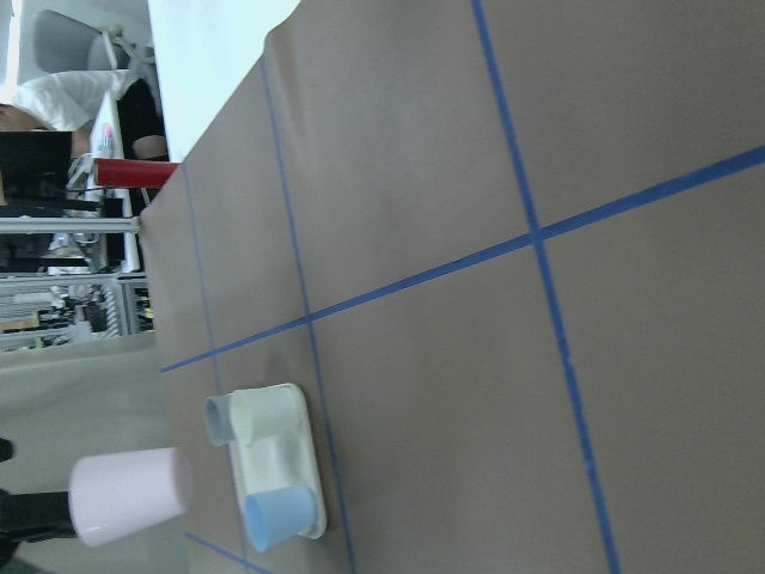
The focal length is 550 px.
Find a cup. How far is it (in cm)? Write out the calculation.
Pixel: (280, 513)
Edge pixels: (245, 525), (316, 508)
Size in pixels = sqrt((316 - 245)^2 + (525 - 508)^2) = 73 px
True size ≈ 10.7 cm
Depth = focal length * true size / size in pixels = 550 * 10.7 / 73 = 80.6 cm
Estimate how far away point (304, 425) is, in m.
0.788
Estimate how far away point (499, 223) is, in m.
0.483
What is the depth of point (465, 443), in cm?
53.5
